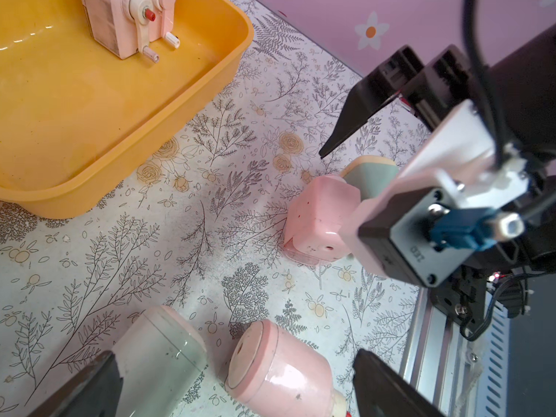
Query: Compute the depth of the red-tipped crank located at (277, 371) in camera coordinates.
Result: Roughly 15.3 cm.
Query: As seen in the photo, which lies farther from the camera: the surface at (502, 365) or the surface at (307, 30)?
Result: The surface at (307, 30).
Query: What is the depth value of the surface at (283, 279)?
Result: Roughly 27.1 cm.
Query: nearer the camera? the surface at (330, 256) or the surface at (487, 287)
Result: The surface at (330, 256).
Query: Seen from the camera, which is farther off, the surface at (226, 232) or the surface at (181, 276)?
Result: The surface at (226, 232).
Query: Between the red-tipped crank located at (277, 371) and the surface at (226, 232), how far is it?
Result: Roughly 14.6 cm.
